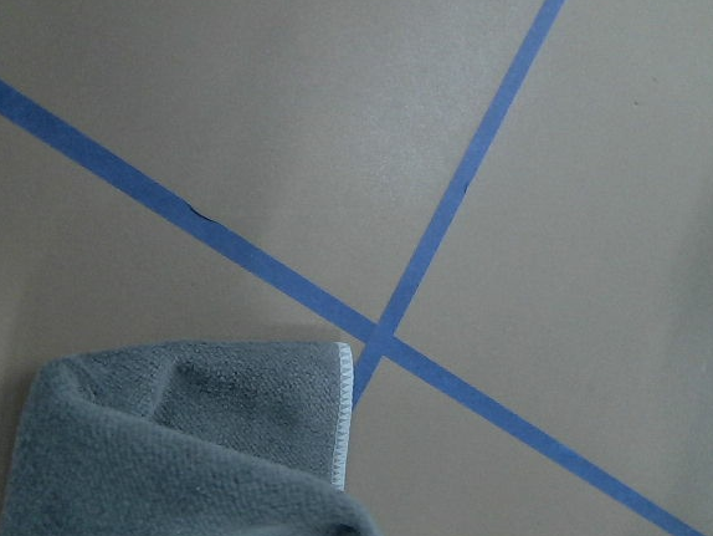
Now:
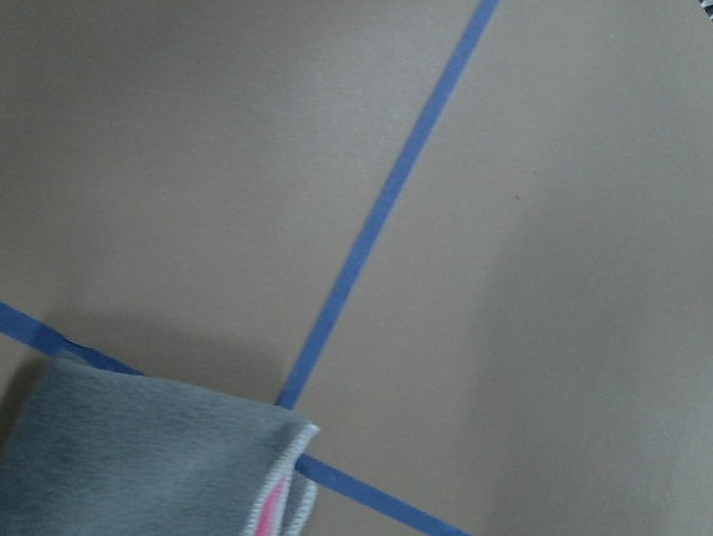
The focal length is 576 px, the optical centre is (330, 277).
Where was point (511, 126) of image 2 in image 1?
[628, 28]
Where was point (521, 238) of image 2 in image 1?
[639, 147]
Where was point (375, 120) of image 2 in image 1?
[493, 10]
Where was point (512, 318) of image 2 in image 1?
[630, 232]
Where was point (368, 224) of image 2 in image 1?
[485, 119]
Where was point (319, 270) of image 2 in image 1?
[437, 163]
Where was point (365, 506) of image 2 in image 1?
[481, 417]
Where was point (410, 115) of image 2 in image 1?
[527, 8]
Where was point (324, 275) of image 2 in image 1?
[442, 168]
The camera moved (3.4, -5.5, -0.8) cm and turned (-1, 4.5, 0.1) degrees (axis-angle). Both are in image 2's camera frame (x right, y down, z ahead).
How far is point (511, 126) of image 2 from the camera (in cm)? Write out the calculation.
Match in image 1: (628, 28)
Lens distortion: small
Without the rotation = (628, 28) rotated by (1, -4.5, -0.1) degrees = (574, 25)
Parallax in y = 25 - 126 = -101 px
Pixels from centre = 25 - 277 = -252 px
Depth = (focal length * move down - pixels from centre * move ahead) / parallax = (576 * (-5.5) - (-252) * (-0.8)) / (-101) = (-3168 - 201.6) / (-101) = -3369.6 / (-101) = 33.4 cm
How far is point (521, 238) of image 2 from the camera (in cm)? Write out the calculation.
Match in image 1: (639, 147)
Lens distortion: small
Without the rotation = (639, 147) rotated by (1, -4.5, -0.1) degrees = (584, 141)
Parallax in y = 141 - 238 = -97 px
Pixels from centre = 141 - 277 = -136 px
Depth = (focal length * move down - pixels from centre * move ahead) / parallax = (576 * (-5.5) - (-136) * (-0.8)) / (-97) = (-3168 - 108.8) / (-97) = -3276.8 / (-97) = 33.8 cm
